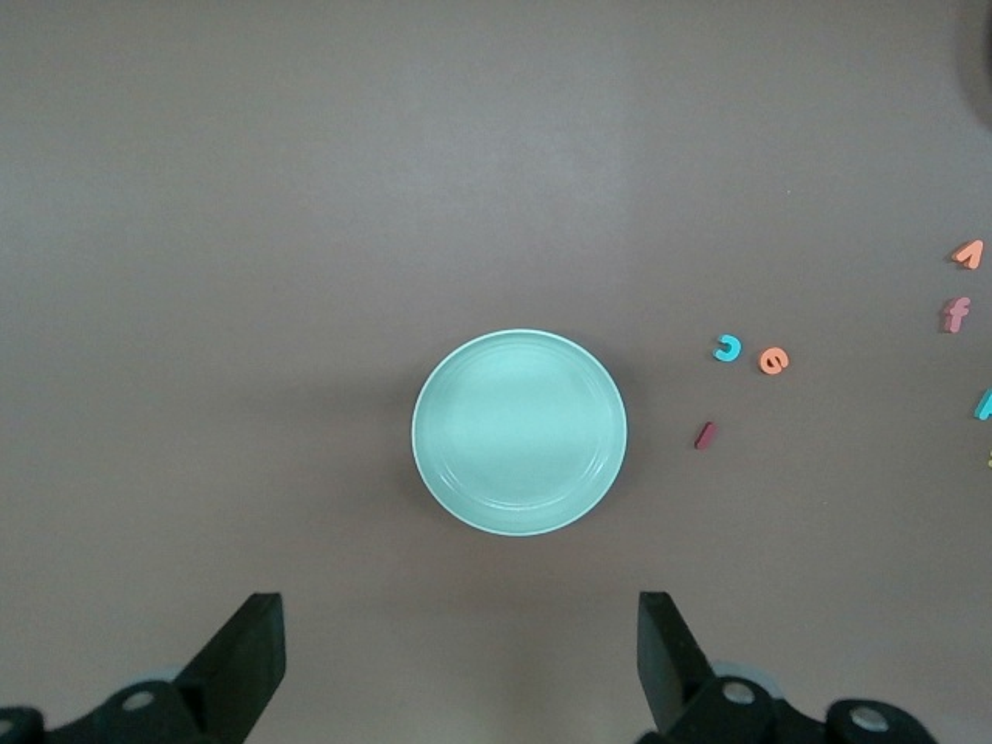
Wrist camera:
[request] Tell me how much farther the gripper must advance to line up with the green plate at [520, 433]. (Unit: millimeters)
[reply] 408 mm
[request] Which way should the end effector shift to line up with the green plate at [520, 433], left or right?
[reply] right
